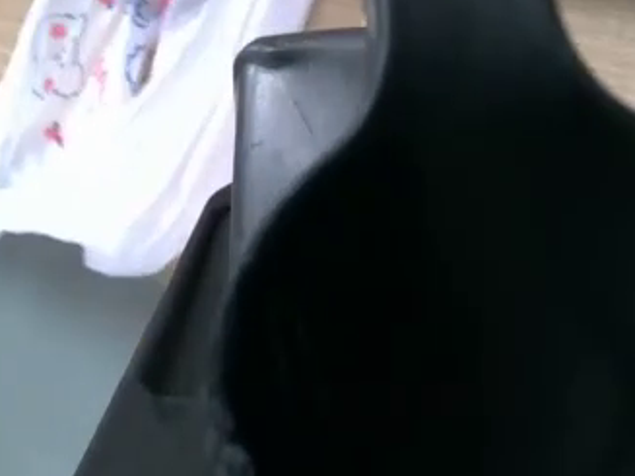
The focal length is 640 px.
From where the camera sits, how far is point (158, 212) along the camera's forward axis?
0.446 metres

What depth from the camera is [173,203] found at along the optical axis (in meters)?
0.444

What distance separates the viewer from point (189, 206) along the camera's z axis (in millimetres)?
432

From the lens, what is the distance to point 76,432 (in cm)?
139.0

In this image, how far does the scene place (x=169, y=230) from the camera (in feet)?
1.437

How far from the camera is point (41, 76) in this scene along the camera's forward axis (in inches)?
18.17

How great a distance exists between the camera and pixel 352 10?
0.449 m

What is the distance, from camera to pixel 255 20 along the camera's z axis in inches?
17.43

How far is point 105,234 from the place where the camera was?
0.441 m

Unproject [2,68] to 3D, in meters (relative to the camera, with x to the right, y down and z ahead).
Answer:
(-0.315, -0.169, 0.624)
